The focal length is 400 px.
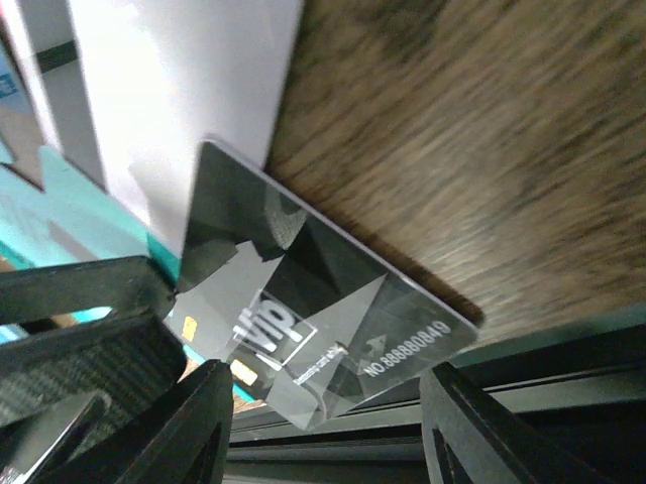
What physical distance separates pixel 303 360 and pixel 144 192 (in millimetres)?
54

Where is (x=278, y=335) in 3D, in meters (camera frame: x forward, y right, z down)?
(0.095, -0.010, 0.022)

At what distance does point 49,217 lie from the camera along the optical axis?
4.64 inches

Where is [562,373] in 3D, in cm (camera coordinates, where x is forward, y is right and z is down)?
(8.4, 5.2, 2.9)

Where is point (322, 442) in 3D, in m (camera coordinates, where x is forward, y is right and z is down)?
(0.176, 0.001, 0.090)

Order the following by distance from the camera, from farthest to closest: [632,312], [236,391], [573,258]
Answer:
[236,391] > [632,312] > [573,258]

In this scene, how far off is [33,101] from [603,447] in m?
0.14

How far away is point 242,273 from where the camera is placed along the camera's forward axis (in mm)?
85

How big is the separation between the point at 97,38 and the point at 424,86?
0.172ft

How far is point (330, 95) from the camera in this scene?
50mm

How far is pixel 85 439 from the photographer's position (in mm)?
73

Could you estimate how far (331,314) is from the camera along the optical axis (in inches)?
3.06

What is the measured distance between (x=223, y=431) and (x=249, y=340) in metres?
0.02

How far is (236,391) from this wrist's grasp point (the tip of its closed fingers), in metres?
0.05

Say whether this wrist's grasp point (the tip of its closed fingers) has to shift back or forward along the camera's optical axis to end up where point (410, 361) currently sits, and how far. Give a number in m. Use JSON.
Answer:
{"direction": "back", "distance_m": 0.020}

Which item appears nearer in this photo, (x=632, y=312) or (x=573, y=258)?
(x=573, y=258)

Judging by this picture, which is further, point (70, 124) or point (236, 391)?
point (236, 391)

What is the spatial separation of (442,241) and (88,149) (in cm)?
7.5

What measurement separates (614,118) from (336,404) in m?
0.09

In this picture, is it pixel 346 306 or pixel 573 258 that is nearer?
pixel 573 258

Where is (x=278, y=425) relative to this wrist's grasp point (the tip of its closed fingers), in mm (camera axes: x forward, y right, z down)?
(94, -22, 54)

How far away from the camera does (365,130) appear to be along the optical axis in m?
0.05

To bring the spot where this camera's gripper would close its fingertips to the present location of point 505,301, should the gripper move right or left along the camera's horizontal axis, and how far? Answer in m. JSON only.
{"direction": "right", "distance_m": 0.025}

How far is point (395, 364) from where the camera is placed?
0.256 ft

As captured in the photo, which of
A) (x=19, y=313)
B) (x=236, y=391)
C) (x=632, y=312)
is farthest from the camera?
(x=236, y=391)

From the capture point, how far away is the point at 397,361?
77mm

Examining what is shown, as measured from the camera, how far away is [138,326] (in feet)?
0.24
